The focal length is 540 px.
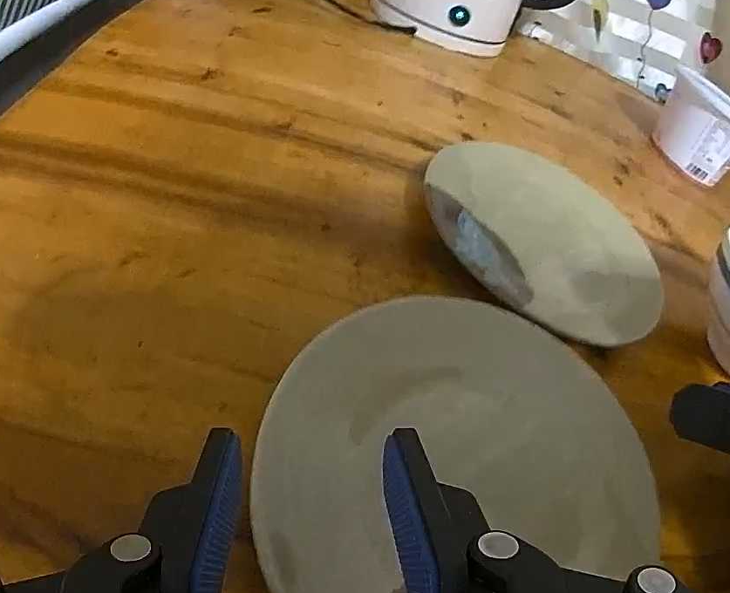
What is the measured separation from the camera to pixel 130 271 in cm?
20.0

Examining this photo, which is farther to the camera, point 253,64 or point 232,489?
point 253,64

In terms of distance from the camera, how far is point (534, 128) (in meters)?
0.400

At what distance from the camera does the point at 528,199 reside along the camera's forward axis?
0.986 feet

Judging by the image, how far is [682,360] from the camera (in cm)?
27.3

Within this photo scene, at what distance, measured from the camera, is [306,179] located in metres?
0.268

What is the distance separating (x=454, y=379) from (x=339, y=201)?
4.45 inches

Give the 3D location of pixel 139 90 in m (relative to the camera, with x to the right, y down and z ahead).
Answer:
(-0.132, -0.125, 0.284)

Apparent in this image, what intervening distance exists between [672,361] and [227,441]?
261 mm

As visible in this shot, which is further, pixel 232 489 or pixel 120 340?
pixel 120 340

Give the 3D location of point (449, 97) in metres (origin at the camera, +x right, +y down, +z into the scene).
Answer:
(0.067, -0.152, 0.388)

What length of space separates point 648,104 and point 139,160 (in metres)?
0.632

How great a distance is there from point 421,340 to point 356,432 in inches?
1.77

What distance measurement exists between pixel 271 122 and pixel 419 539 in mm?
261

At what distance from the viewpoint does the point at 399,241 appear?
25.9 centimetres

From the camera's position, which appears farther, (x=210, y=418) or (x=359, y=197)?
(x=359, y=197)

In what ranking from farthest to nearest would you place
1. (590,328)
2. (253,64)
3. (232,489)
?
1. (253,64)
2. (590,328)
3. (232,489)

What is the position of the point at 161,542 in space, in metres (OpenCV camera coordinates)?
(-0.033, 0.042, 0.079)

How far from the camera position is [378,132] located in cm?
32.0

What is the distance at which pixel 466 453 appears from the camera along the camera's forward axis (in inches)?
7.17

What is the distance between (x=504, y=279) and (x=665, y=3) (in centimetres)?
63.2

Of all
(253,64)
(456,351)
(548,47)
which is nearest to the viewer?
(456,351)

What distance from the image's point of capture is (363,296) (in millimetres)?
228
